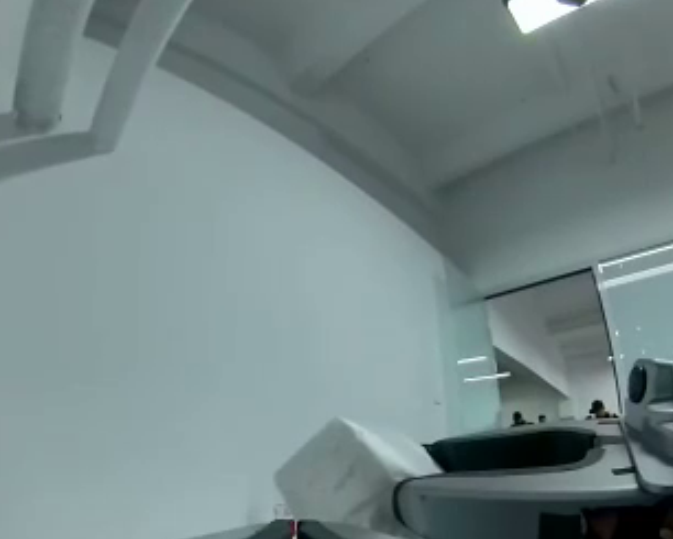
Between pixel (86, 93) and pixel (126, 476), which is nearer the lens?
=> Of pixel (126, 476) and pixel (86, 93), the camera is closer to pixel (126, 476).
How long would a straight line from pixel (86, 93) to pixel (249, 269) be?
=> The distance from pixel (86, 93) to pixel (249, 269) is 809 millimeters.
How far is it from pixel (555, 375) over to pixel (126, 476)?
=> The vector from pixel (555, 375) to pixel (126, 476) has a length of 4486 millimeters.
